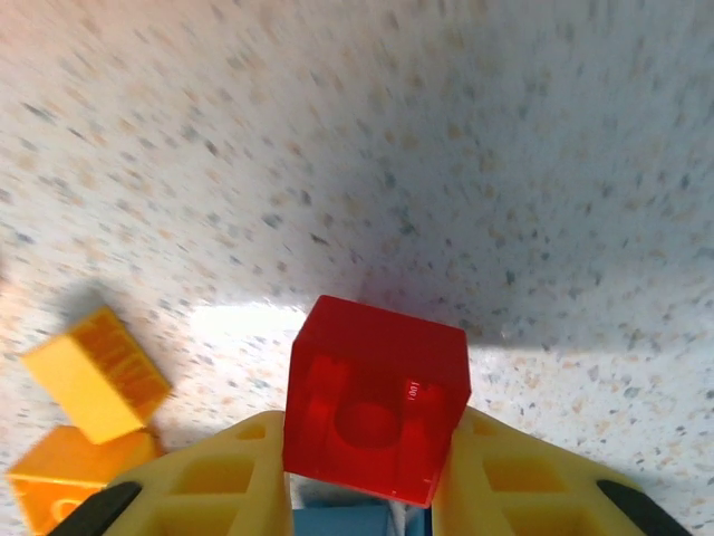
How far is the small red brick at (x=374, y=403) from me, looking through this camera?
~77mm.

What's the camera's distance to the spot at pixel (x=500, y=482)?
~71mm.

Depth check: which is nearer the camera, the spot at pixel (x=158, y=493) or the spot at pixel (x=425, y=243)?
The spot at pixel (x=158, y=493).

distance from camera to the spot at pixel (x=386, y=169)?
~96mm.

